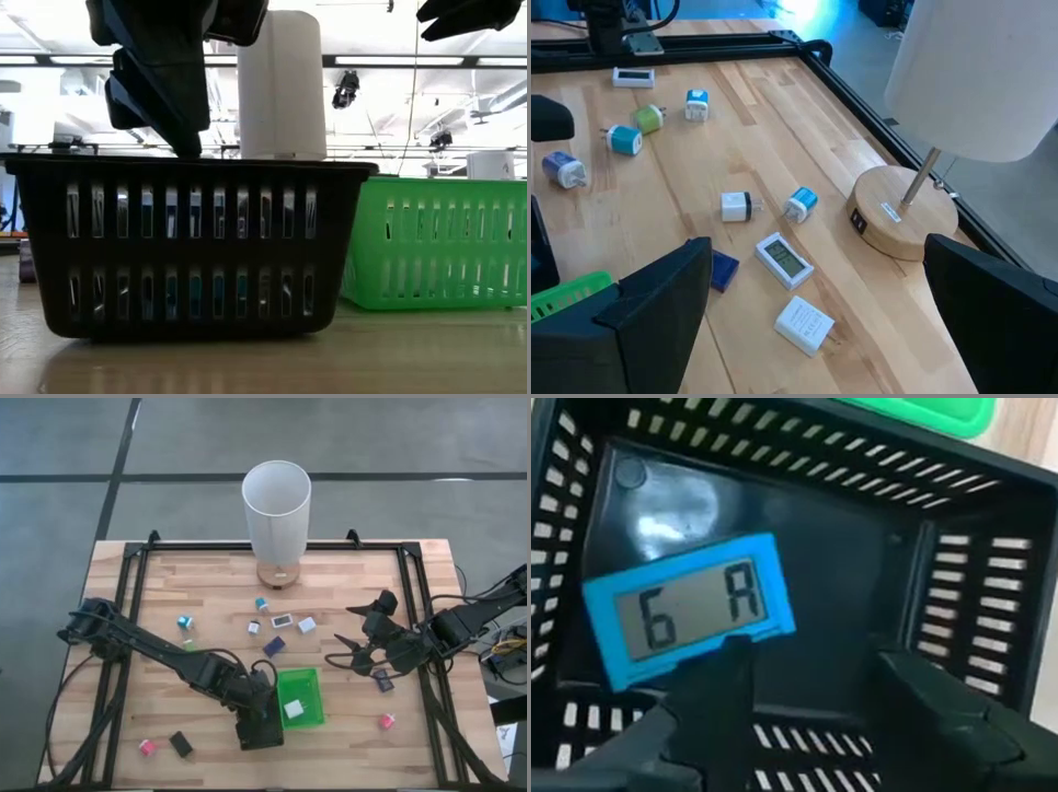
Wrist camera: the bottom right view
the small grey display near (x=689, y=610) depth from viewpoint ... 17 cm
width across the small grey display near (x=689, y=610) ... 2 cm
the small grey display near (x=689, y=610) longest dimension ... 4 cm
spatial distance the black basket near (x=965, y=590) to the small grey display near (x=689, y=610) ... 10 cm
